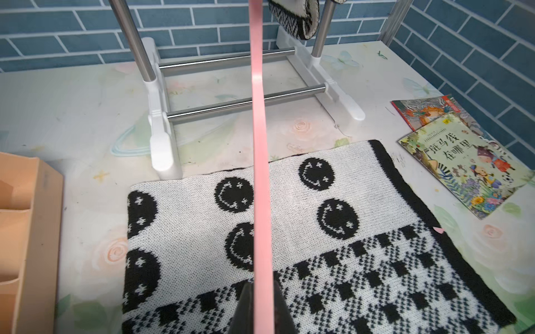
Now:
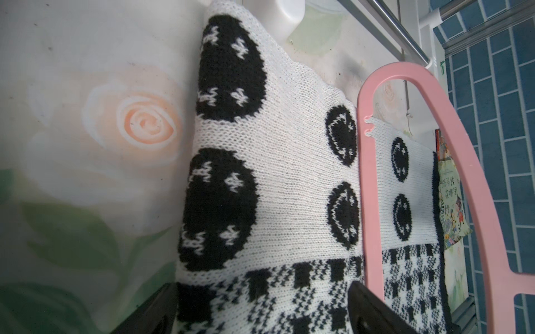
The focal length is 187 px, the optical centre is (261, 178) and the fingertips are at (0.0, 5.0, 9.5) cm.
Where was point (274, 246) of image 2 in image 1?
[180, 288]
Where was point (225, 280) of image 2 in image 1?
[140, 314]
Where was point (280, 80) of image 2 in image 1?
[170, 196]
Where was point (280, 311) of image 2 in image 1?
[191, 330]
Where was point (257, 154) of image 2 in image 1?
[154, 242]
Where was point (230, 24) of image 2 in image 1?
[133, 194]
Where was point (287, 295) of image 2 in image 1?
[196, 318]
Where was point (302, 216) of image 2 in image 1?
[203, 262]
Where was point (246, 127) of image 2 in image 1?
[145, 233]
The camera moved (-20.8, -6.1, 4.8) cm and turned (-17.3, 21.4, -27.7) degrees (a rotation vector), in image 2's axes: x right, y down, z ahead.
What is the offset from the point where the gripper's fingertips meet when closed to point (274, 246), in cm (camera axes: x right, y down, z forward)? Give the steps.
Same point in image 1: (180, 288)
Lens distortion: small
Without the rotation = (180, 288) rotated by (17.3, -21.4, 27.7) degrees = (51, 169)
Parallax in x = 51 - 274 = -223 px
Pixels from centre = 51 - 261 = -210 px
Depth = (focal length * move right - pixels from centre * move ahead) / parallax = (187 * (-20.8) - (-210) * 4.8) / (-223) = (-3889.6 - (-1008)) / (-223) = -2881.6 / (-223) = 12.9 cm
Right of the camera ≈ 0.9 cm
Down from the camera ≈ 4.4 cm
From the fingertips = (right, down, depth) - fingertips = (0.9, 4.4, 12.9) - (0.0, 5.0, 9.5) = (0.9, -0.6, 3.4) cm
Would closing now pinch that exact spot? no
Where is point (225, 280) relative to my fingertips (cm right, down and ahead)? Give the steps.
Same point in image 1: (140, 314)
Lens distortion: small
Without the rotation = (140, 314) rotated by (17.3, -21.4, 27.7) degrees = (-27, 176)
Parallax in x = -27 - 225 = -252 px
Pixels from centre = -27 - 261 = -288 px
Depth = (focal length * move right - pixels from centre * move ahead) / parallax = (187 * (-20.8) - (-288) * 4.8) / (-252) = (-3889.6 - (-1382.4)) / (-252) = -2507.2 / (-252) = 9.9 cm
Right of the camera ≈ -1.9 cm
Down from the camera ≈ 5.1 cm
From the fingertips = (right, down, depth) - fingertips = (-1.9, 5.1, 9.9) - (0.0, 5.0, 9.5) = (-1.9, 0.1, 0.4) cm
Would closing now pinch that exact spot? yes
